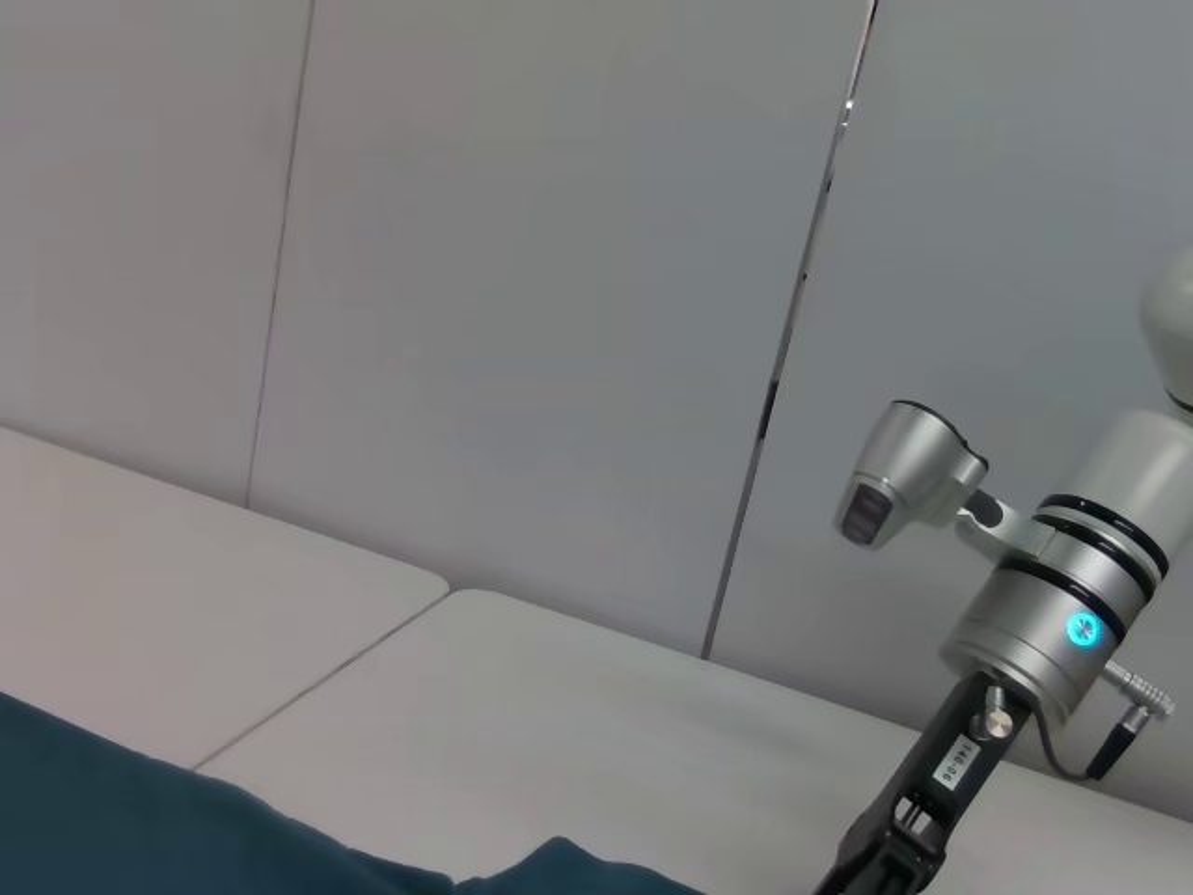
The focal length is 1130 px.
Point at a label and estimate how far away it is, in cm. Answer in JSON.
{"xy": [962, 754], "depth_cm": 46.3}
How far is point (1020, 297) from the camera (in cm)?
72.3
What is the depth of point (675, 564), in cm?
82.3
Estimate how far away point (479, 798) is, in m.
0.582
